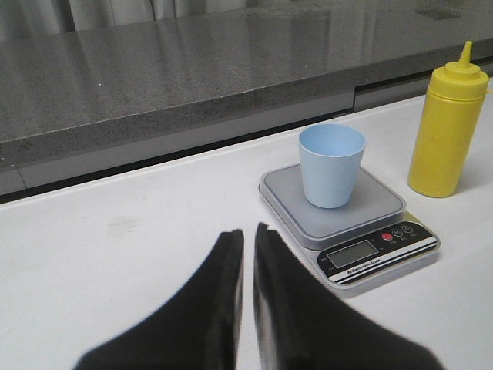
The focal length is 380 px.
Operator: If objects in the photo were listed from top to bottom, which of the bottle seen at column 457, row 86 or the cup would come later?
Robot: The cup.
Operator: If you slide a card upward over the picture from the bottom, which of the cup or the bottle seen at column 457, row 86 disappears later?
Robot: The bottle.
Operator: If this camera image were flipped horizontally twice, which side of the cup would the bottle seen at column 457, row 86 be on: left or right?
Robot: Right.
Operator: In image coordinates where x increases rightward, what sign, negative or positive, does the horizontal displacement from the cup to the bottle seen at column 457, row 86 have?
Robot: Positive.
